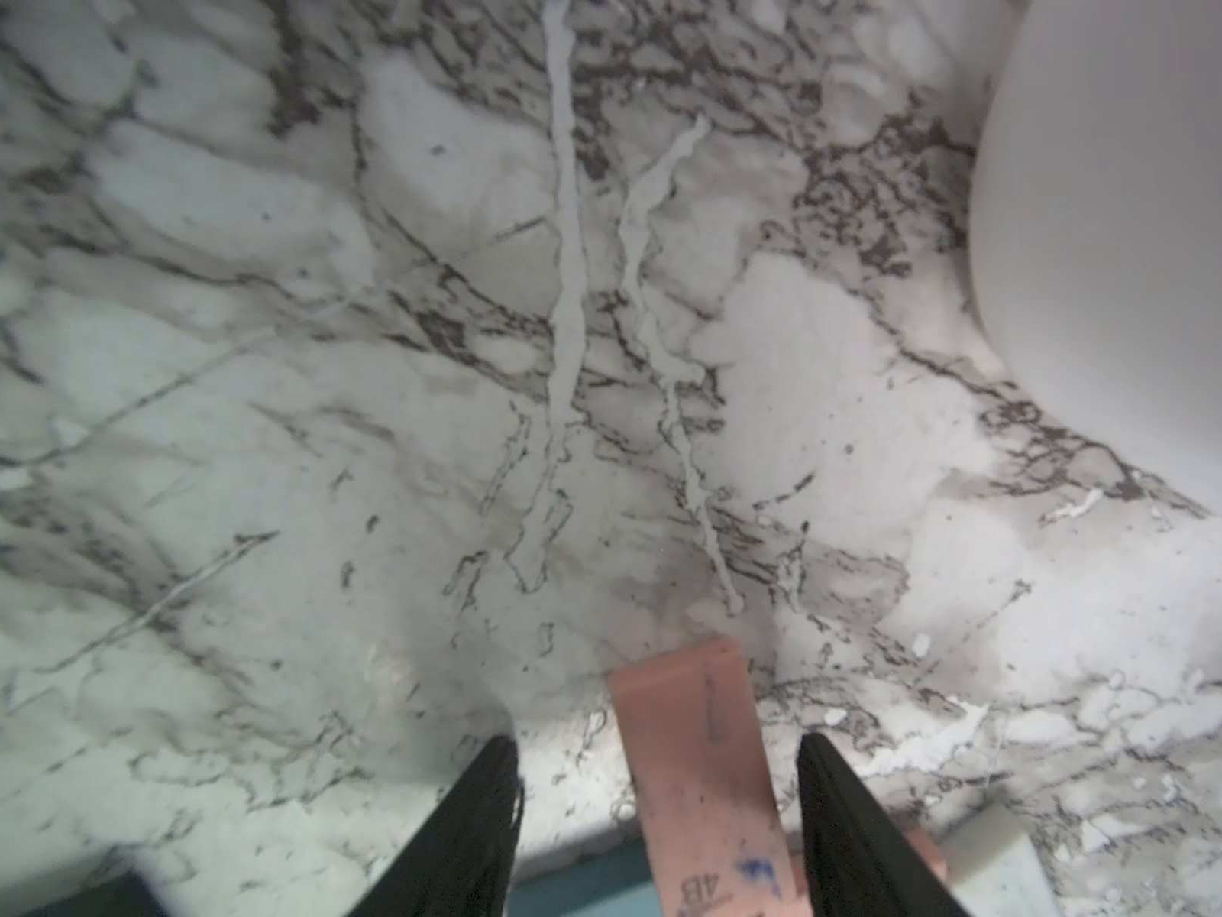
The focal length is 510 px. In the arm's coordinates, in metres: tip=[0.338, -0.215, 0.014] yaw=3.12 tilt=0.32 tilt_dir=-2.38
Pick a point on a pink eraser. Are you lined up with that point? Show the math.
Pink eraser: at (701, 777)
Where the gripper would land: (649, 756)
Gap right in the image ≈ 0.007 m
Gap up in the image ≈ 0.002 m
Image right, in the arm's axes = (cos(yaw), sin(yaw)) = (cos(3.12), sin(3.12)) = (-1.000, 0.022)
Image up, in the arm's axes = (-sin(yaw), cos(yaw)) = (-0.022, -1.000)
Move = gap right · image right + gap up · image up = 0.007 · (-1.000, 0.022) + 0.002 · (-0.022, -1.000) = (-0.007, -0.002) m
New position = tip + move = (0.338, -0.215) + (-0.007, -0.002) = (0.331, -0.217) m
Length of the move = √((-0.007)² + (-0.002)²) = 0.007 m
Lined up (within 0.02 m)? 0.007 < 0.02, so yes
